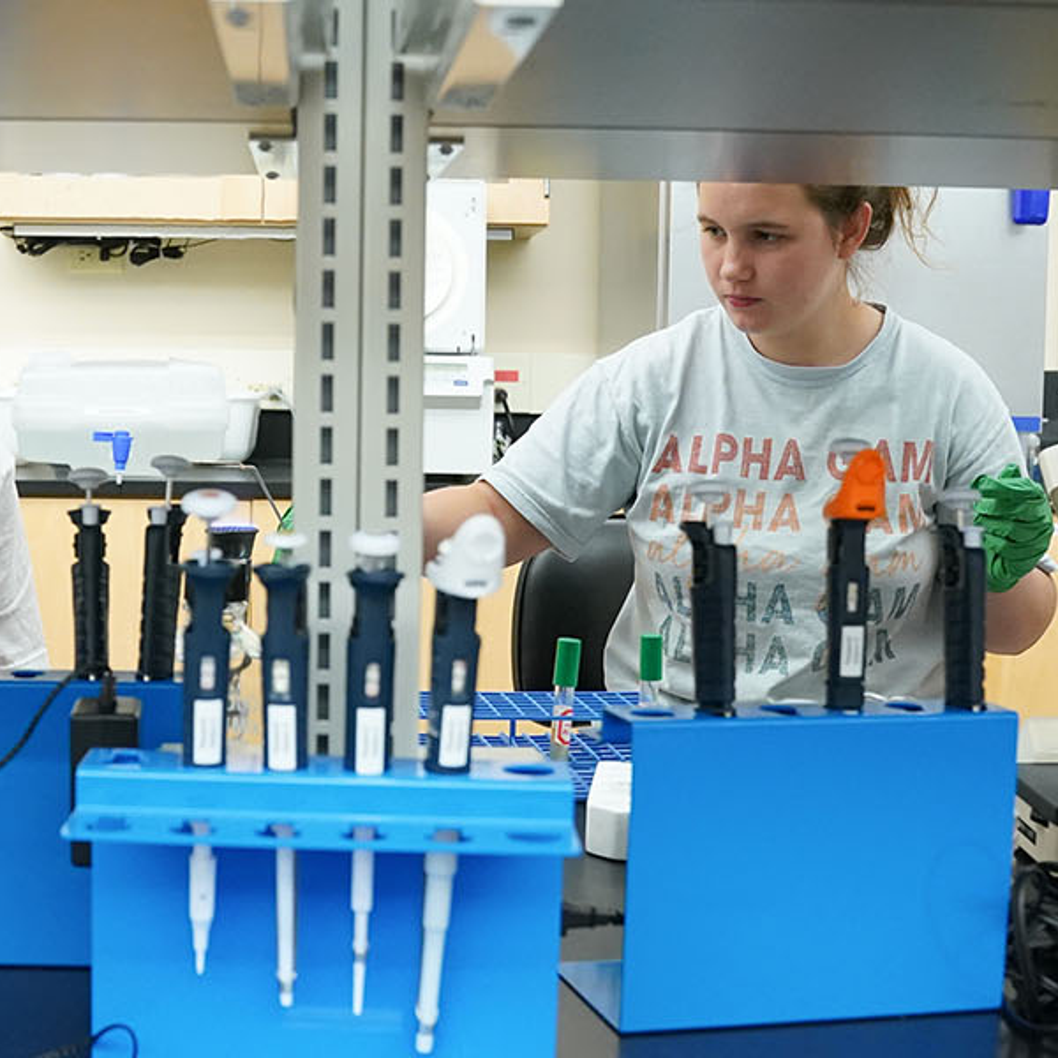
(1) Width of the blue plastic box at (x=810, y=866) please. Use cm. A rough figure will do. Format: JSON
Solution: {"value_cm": 18}
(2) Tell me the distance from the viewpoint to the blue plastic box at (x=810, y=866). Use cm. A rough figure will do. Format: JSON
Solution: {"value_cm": 119}
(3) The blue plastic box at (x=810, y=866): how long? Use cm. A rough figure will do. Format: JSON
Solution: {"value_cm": 26}
